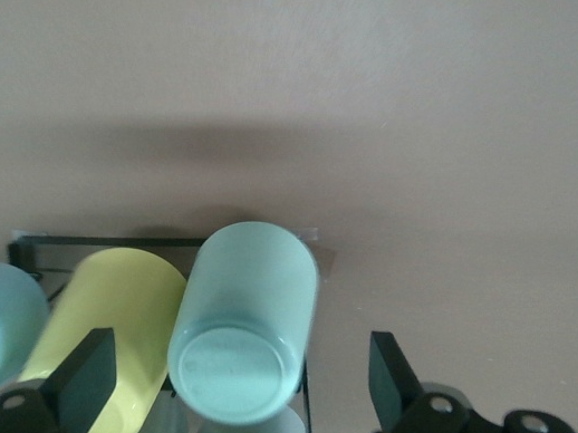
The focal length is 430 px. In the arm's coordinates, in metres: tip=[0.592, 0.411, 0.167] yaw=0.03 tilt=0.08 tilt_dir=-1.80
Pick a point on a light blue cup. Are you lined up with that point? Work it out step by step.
Light blue cup: at (243, 324)
Where the gripper would land: (249, 320)
Offset right in the image: about -0.002 m
Offset up in the image: about -0.001 m
Image right, in the arm's axes = (cos(yaw), sin(yaw)) = (cos(0.03), sin(0.03)) = (1.000, 0.030)
Image up, in the arm's axes = (-sin(yaw), cos(yaw)) = (-0.030, 1.000)
Move = offset right * image right + offset up * image up = -0.002 * (1.000, 0.030) + (-0.001) * (-0.030, 1.000) = (-0.002, -0.001) m
New position = tip + move = (0.592, 0.411) + (-0.002, -0.001) = (0.590, 0.410) m
Length of the move = sqrt((-0.002)^2 + (-0.001)^2) = 0.002 m
Lined up (within 0.02 m)? 0.002 < 0.02, so yes
